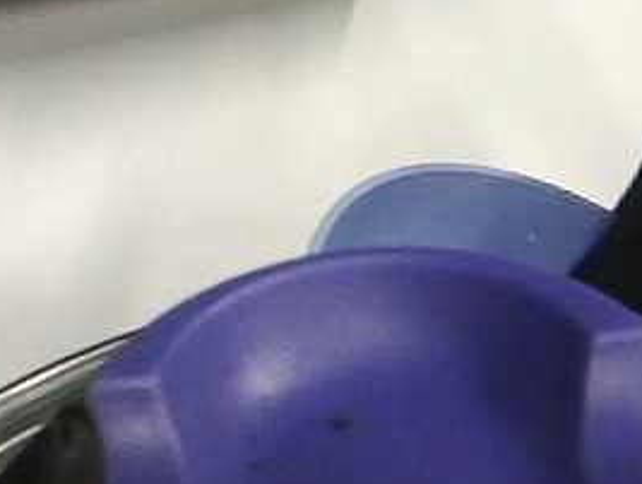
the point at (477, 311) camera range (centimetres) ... 12.9
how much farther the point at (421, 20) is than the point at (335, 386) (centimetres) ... 41.6
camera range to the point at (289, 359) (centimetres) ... 12.8
